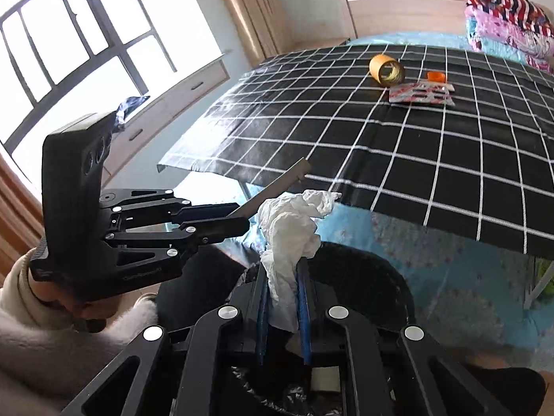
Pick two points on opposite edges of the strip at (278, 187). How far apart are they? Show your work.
Actual size ≈ 7.3 cm
Endpoints: (240, 217), (309, 163)
Size in pixels = √((309 - 240)² + (217 - 163)²) = 88 px
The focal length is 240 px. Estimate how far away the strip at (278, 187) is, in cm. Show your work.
Distance from the camera = focal length · actual size / size in pixels = 240 · 7.3 / 88 = 19.9 cm
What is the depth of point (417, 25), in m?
1.275
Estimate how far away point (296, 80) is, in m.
0.446
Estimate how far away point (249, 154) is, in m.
0.319
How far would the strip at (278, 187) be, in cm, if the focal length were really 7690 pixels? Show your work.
Distance from the camera = focal length · actual size / size in pixels = 7690 · 7.3 / 88 = 637.9 cm
